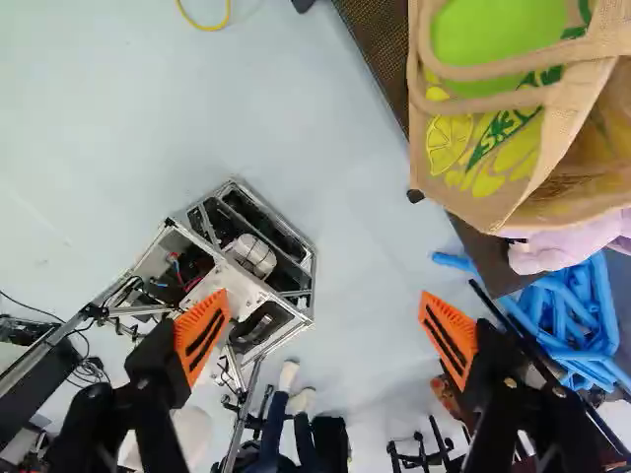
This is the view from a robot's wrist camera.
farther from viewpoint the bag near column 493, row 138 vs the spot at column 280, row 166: The spot at column 280, row 166
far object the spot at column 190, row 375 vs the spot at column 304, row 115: The spot at column 304, row 115
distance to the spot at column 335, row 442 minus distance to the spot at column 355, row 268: 59.7 cm
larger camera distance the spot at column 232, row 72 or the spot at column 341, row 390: The spot at column 341, row 390
